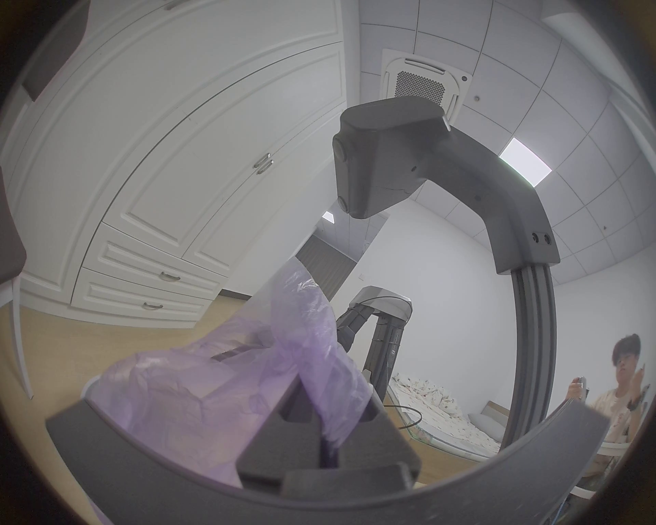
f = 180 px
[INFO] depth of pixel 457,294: 2.20 metres
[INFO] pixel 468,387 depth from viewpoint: 1.76 metres
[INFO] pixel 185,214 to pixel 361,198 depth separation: 0.44 metres
